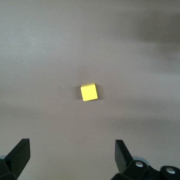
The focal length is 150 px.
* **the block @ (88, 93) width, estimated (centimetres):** 5.3
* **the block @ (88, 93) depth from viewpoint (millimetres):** 483
